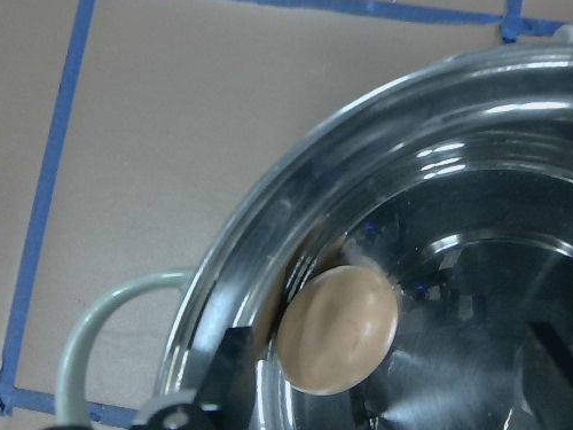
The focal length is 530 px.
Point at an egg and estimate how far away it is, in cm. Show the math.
Pixel: (337, 327)
Opposite edges: (288, 379), (387, 280)
Size in the image = sqrt((387 - 288)**2 + (379 - 280)**2) = 140 px
True size ~ 5.3 cm
Depth = focal length * true size / size in the image = 530 * 5.3 / 140 = 20.1 cm
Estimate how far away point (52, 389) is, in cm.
28.8
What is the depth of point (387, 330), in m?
0.210
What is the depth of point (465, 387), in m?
0.244
